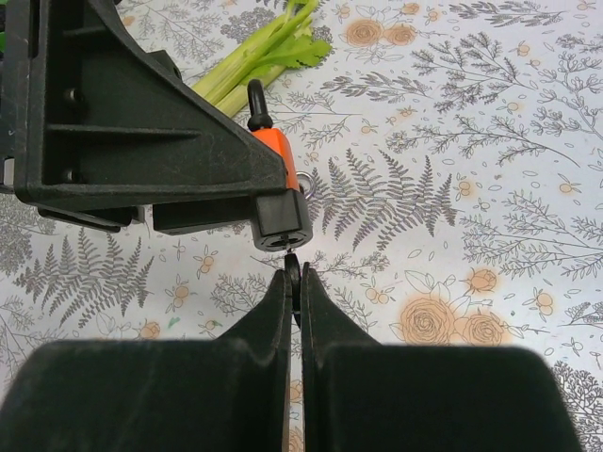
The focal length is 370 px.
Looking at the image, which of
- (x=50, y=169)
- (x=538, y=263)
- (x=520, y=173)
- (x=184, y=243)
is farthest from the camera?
(x=184, y=243)

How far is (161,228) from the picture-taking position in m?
0.185

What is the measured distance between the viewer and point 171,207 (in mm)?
186

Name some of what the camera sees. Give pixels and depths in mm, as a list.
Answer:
- key [293,269]: 139 mm

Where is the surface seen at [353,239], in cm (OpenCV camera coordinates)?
(4.5, 0.8, 32.2)

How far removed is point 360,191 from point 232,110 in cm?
16.2

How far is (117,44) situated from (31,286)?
0.340 m

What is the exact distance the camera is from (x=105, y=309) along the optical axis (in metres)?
0.345

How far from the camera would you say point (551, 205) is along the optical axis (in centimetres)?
29.9

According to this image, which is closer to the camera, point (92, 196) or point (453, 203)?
point (92, 196)

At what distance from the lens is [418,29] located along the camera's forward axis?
0.389 m

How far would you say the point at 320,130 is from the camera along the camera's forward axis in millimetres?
368

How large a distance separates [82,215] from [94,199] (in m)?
0.027

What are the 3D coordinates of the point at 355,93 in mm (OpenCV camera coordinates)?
(55, -139, 376)

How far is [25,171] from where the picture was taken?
115 mm

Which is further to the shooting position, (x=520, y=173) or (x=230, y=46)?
(x=230, y=46)

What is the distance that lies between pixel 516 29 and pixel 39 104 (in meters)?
0.420

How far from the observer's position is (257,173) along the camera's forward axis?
0.129m
